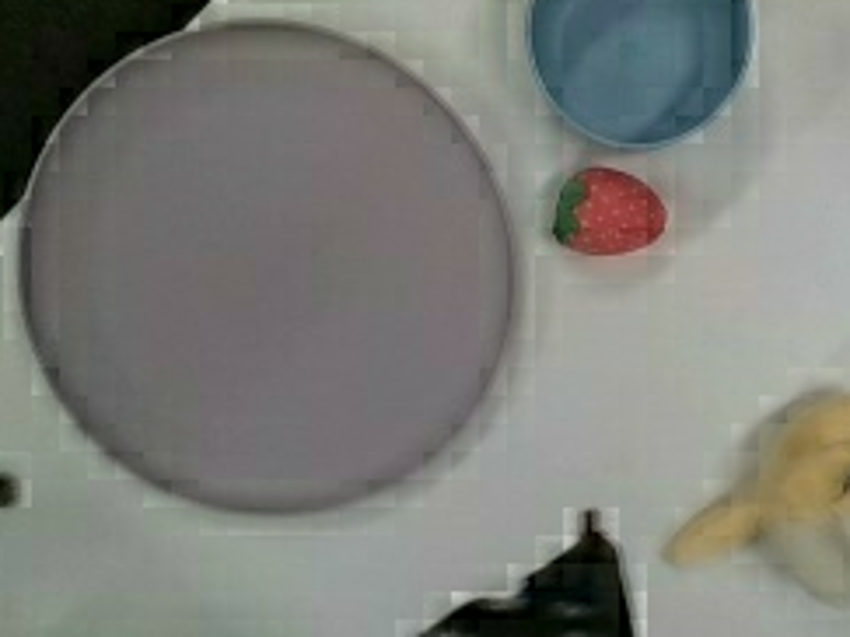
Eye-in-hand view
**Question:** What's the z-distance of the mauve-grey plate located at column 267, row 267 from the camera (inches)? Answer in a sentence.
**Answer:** Looking through the camera, the mauve-grey plate located at column 267, row 267 is about 22.4 inches away.

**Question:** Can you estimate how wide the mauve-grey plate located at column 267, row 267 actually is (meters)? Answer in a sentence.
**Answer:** The mauve-grey plate located at column 267, row 267 has a width of 0.250 meters.

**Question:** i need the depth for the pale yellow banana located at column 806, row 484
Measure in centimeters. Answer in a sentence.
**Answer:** The distance from the camera to the pale yellow banana located at column 806, row 484 is 57.6 centimeters.

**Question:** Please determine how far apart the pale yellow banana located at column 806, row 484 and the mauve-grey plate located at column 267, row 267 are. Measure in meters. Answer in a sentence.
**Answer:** The real-world distance between the pale yellow banana located at column 806, row 484 and the mauve-grey plate located at column 267, row 267 is approximately 0.308 meters.

